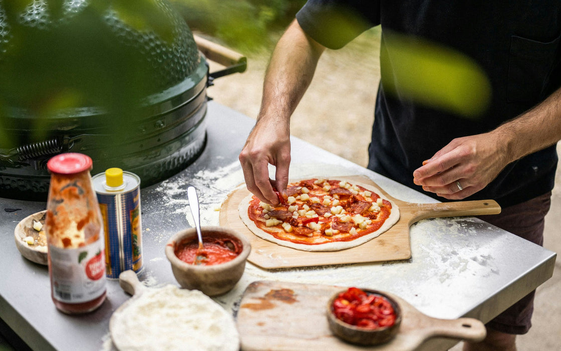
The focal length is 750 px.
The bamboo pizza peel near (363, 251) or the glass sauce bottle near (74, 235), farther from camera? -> The bamboo pizza peel.
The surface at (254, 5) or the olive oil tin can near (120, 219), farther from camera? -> The olive oil tin can near (120, 219).
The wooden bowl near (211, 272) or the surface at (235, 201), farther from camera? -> The surface at (235, 201).
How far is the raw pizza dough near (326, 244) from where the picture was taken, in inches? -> 53.7 in.
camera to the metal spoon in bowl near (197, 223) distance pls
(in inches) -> 49.0 in.
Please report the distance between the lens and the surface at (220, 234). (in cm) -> 124.3 cm.
